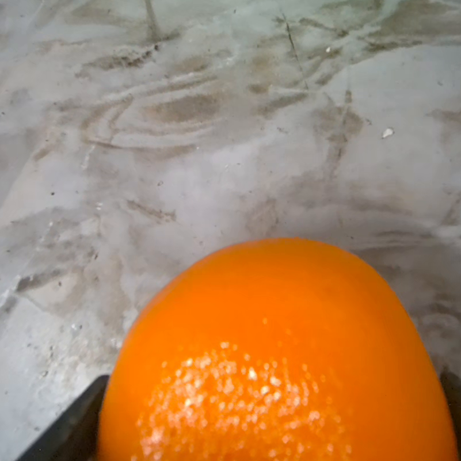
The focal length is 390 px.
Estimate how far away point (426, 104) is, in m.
0.14
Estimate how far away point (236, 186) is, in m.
0.13
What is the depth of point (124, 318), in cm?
12.6
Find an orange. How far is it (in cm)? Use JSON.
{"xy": [275, 410], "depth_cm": 6.6}
